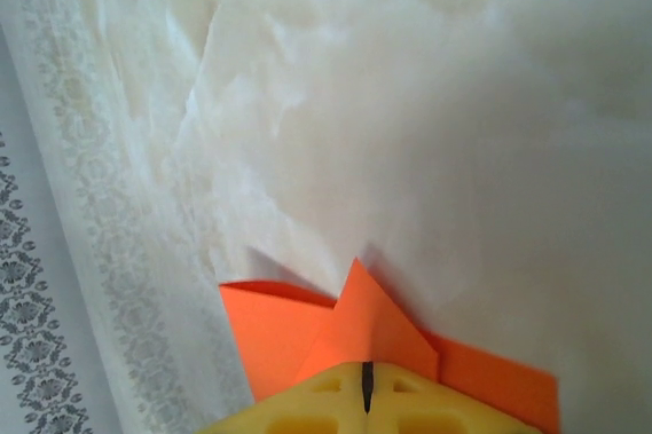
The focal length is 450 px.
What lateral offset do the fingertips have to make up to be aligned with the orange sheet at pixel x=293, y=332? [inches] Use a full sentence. The arm's lateral step to align the jaws with the orange sheet at pixel x=293, y=332 is 0.8 in to the left.
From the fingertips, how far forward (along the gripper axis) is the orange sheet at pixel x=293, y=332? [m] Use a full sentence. The gripper's remaining advance to be level with the orange sheet at pixel x=293, y=332 is 0.024 m.
